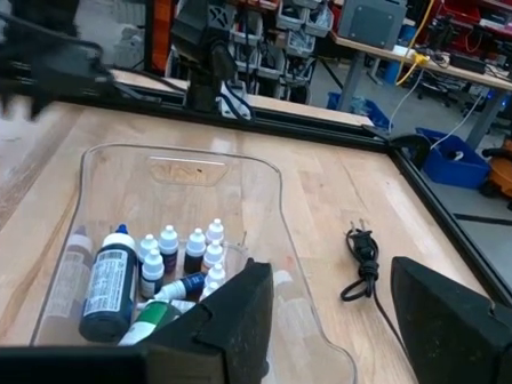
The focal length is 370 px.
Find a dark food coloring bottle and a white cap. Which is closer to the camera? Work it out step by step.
Dark food coloring bottle: at (111, 287), depth ≈ 28.1 cm
White cap: at (167, 238), depth ≈ 32.9 cm
Depths: 28.1 < 32.9
Closer: dark food coloring bottle
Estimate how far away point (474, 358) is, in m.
0.065
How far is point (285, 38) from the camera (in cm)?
206.1
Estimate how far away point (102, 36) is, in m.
2.669
